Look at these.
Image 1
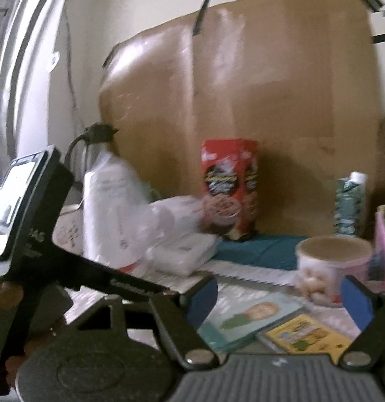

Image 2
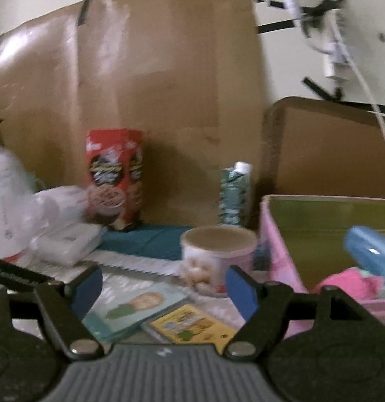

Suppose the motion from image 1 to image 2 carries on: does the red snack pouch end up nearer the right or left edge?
left
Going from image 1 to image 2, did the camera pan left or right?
right
